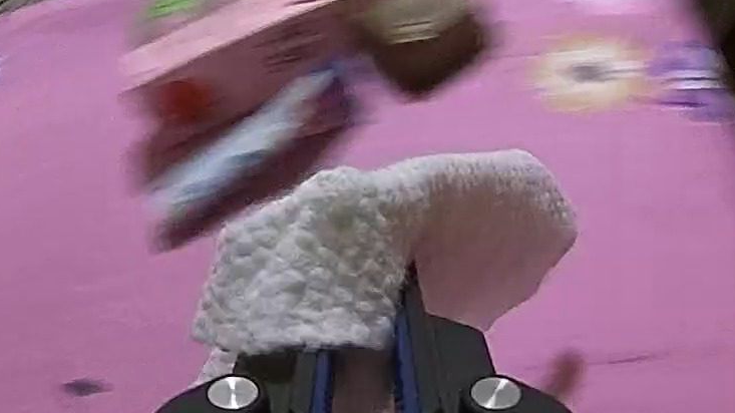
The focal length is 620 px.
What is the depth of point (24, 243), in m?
0.309
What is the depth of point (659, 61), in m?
0.294
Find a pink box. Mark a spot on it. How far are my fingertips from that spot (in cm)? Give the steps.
Where the fingertips would meet: at (362, 292), depth ≈ 12.9 cm
Pink box: at (205, 75), depth ≈ 32.0 cm
Ahead = object depth − fingertip depth = 32.0 − 12.9 = 19.1 cm
Right of the fingertips ≈ -8.2 cm
Down from the fingertips ≈ -6.2 cm
Total distance = √(ahead² + right² + down²) = √(19.1² + (-8.2)² + (-6.2)²) = 21.7 cm
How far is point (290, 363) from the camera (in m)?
0.085
